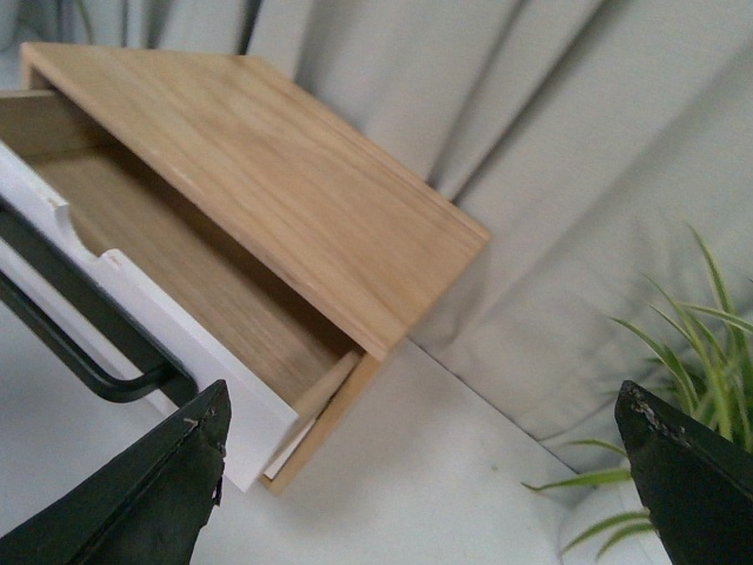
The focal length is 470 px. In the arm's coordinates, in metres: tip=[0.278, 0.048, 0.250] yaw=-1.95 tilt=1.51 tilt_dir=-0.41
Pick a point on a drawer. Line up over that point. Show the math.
Drawer: at (226, 317)
Where the gripper would land: below the image
Gap right in the image ≈ -0.043 m
Gap up in the image ≈ 0.209 m
Image right, in the arm's axes = (cos(yaw), sin(yaw)) = (cos(-1.95), sin(-1.95)) = (-0.370, -0.929)
Image up, in the arm's axes = (-sin(yaw), cos(yaw)) = (0.929, -0.370)
Move = gap right × image right + gap up × image up = -0.043 × (-0.370, -0.929) + 0.209 × (0.929, -0.370) = (0.210, -0.037) m
New position = tip + move = (0.278, 0.048) + (0.210, -0.037) = (0.488, 0.011) m
Distance to move = √(0.210² + (-0.037)²) = 0.213 m
Lined up before the move (within 0.02 m)? 0.213 ≥ 0.02, so no
